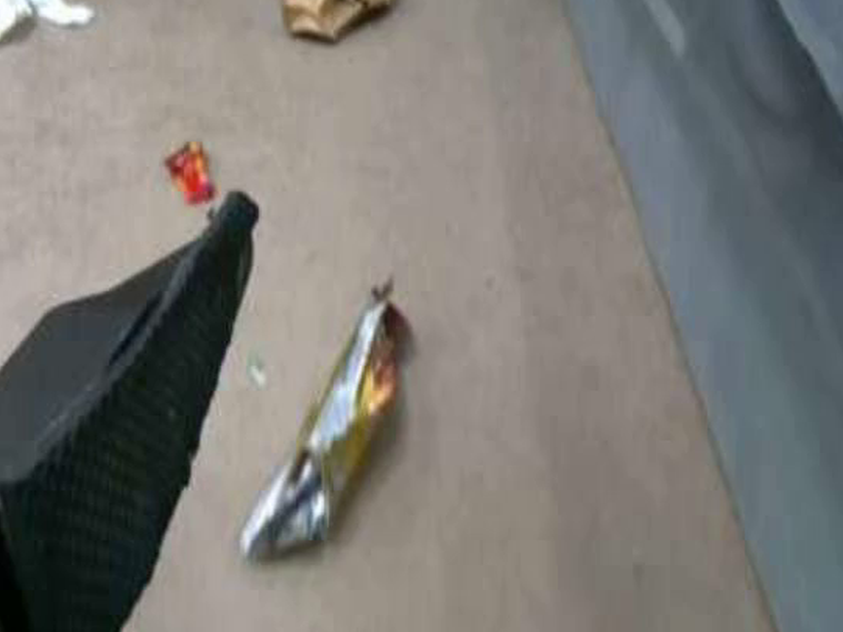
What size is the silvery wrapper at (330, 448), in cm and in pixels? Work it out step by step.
Real size ≈ 19.3 cm
Edges: (271, 558), (402, 316)
Apparent size = √((402 − 271)² + (558 − 316)²) = 275 px
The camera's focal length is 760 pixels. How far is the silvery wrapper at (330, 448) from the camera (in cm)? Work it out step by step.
Distance = focal length × real size / apparent size = 760 × 19.3 / 275 = 53.3 cm
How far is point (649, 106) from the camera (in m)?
0.697
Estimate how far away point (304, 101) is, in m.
0.897
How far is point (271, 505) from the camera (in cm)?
47.9
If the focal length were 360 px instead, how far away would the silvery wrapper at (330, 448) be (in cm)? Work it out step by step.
Distance = focal length × real size / apparent size = 360 × 19.3 / 275 = 25.3 cm
